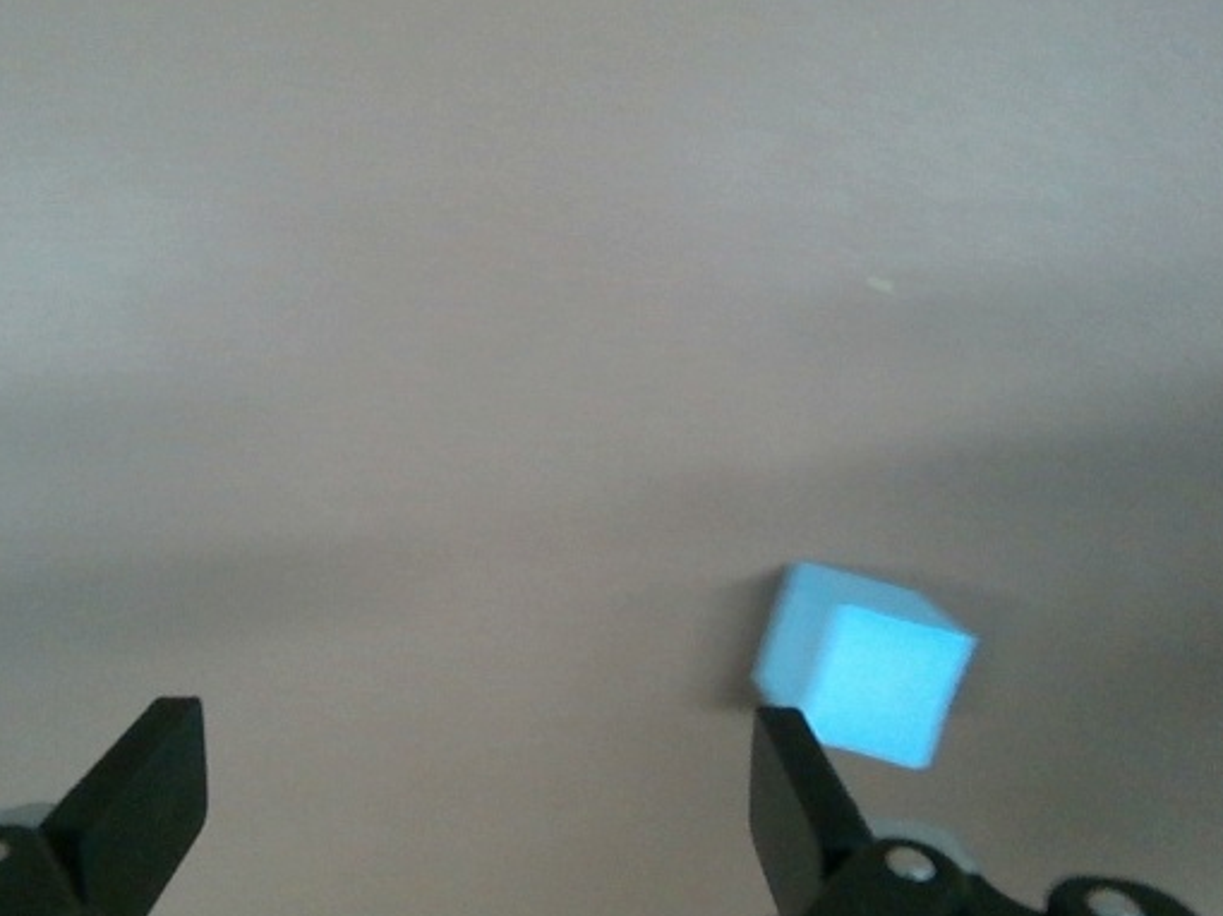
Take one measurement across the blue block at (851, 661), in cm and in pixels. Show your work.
Real size: about 9.0 cm
Endpoints: (762, 627), (950, 699)
Apparent size = sqrt((950 - 762)^2 + (699 - 627)^2) = 201 px
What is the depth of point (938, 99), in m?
0.403
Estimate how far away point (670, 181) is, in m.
0.408
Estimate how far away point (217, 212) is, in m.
0.409
